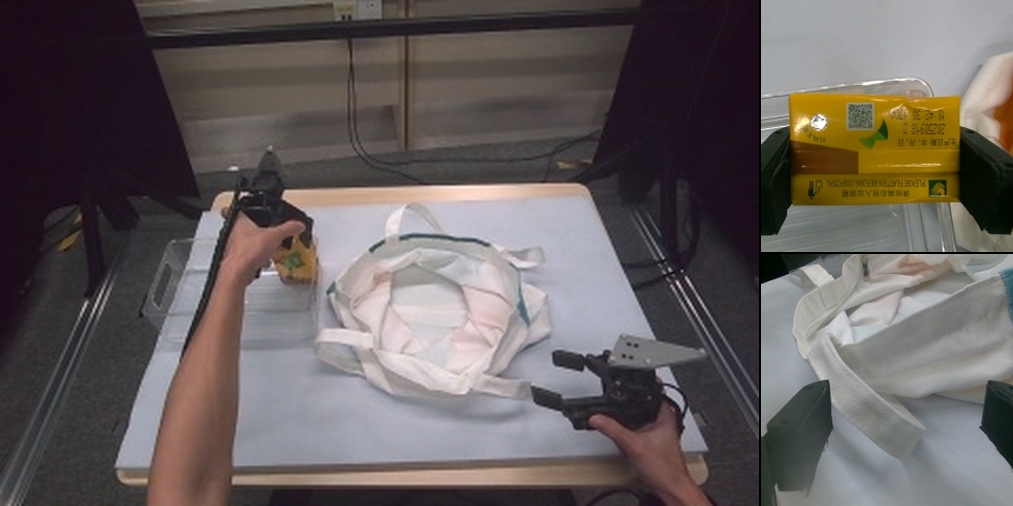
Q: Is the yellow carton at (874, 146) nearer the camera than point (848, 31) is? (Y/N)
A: Y
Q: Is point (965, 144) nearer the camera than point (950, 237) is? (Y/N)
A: Y
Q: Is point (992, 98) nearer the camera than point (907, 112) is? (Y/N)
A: N
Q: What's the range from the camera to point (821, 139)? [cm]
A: roughly 7.9 cm
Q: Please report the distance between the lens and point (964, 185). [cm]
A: roughly 8.9 cm
